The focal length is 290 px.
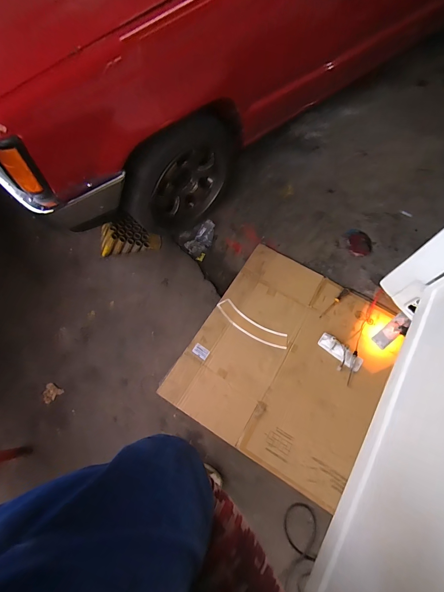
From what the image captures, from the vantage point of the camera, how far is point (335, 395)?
4.553 feet

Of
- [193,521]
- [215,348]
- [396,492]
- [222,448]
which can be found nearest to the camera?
[193,521]

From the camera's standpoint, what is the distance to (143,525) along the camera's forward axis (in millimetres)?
170

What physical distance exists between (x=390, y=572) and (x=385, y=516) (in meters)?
0.082

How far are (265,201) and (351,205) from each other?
54.2 cm

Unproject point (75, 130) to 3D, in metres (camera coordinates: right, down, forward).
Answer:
(-0.596, -0.673, 1.170)

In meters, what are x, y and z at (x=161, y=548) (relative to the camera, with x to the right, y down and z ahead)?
(-0.037, 0.153, 0.174)

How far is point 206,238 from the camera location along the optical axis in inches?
67.41

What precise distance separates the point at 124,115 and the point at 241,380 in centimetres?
134.4

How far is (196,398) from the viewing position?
134.9 cm

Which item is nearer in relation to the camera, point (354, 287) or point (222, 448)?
point (222, 448)

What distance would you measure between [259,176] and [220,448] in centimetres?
151.6

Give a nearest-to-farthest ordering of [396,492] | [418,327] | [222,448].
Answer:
[396,492]
[418,327]
[222,448]

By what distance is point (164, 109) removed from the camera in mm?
1456

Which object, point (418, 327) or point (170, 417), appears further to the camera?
point (170, 417)

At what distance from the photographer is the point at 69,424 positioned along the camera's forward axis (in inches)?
50.64

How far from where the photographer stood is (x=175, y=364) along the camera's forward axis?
4.537 ft

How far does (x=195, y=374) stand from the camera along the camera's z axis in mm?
1383

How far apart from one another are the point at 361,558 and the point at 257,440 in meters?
0.820

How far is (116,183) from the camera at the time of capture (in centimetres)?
118.8

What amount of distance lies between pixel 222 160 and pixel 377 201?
3.265ft

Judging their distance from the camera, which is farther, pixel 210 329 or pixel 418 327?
pixel 210 329

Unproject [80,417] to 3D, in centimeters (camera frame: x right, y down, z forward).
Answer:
(-64.0, 54.9, 130.2)
